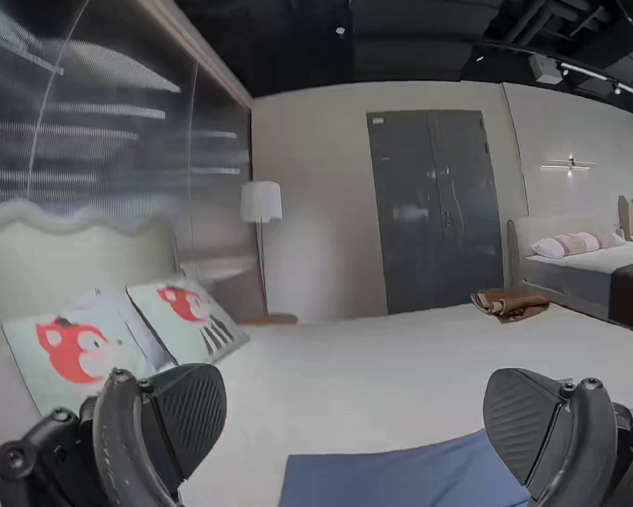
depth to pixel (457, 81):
98.8 inches
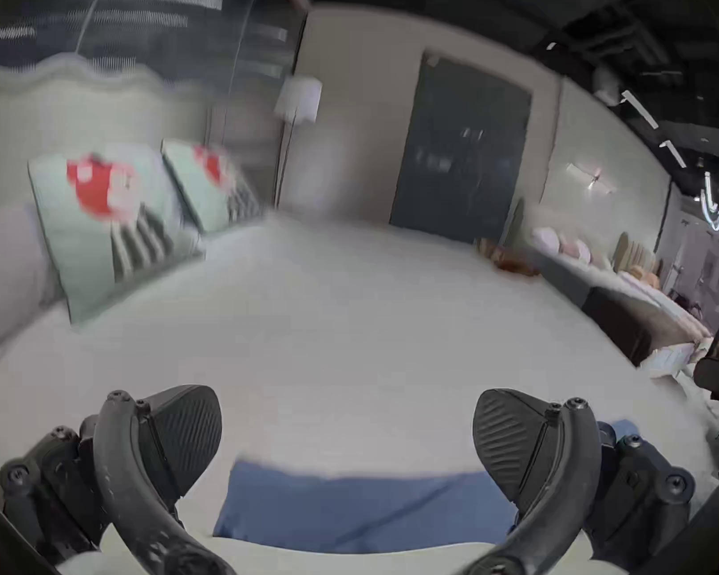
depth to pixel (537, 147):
90.6 inches
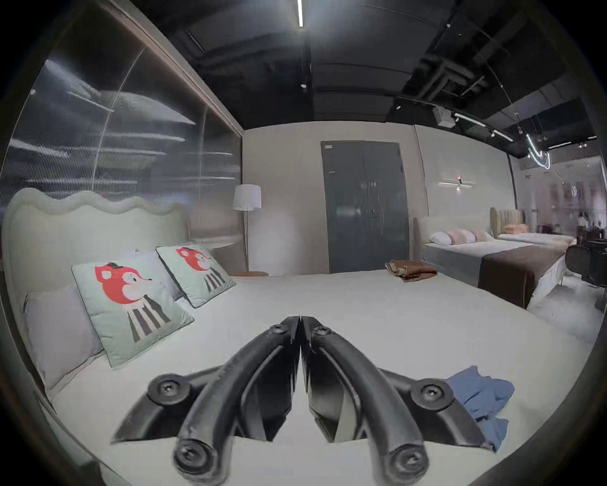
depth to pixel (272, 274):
116.5 inches
